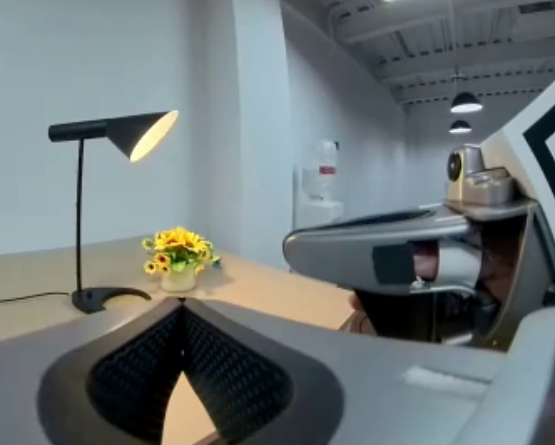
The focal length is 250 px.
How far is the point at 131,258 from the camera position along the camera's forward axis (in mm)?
830

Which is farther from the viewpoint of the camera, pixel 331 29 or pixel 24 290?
pixel 331 29

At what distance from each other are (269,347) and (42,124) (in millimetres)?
1143

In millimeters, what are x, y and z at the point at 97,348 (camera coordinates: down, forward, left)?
(38, 56, 46)

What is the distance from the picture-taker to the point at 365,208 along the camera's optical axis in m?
3.932

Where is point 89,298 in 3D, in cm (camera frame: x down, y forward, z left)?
(20.6, 49.1, 42.7)

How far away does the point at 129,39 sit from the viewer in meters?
0.876

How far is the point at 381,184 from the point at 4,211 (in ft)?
16.202

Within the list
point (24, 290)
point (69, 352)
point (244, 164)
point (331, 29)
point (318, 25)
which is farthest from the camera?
point (331, 29)

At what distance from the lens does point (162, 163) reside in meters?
1.164

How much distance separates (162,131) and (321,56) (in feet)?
9.072

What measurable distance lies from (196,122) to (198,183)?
352mm

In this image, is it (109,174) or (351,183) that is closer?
(109,174)

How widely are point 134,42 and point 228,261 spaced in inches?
44.91

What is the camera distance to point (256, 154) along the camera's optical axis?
1.393 m

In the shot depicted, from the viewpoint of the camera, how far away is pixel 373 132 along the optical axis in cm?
407.6

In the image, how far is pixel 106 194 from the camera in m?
0.938

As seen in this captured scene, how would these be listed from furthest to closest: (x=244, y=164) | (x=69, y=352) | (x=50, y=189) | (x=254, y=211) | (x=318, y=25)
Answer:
(x=318, y=25)
(x=254, y=211)
(x=244, y=164)
(x=50, y=189)
(x=69, y=352)

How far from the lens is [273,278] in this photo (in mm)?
805

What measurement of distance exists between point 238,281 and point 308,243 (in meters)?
0.643

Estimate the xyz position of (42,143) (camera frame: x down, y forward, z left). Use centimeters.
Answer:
(-29.2, 66.5, 90.3)

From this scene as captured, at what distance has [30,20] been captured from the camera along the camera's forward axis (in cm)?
47.9
